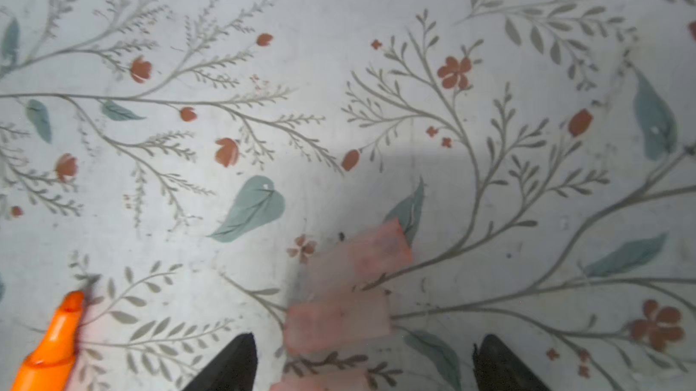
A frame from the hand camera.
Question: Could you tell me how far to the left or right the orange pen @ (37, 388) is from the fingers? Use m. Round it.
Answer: left by 0.13

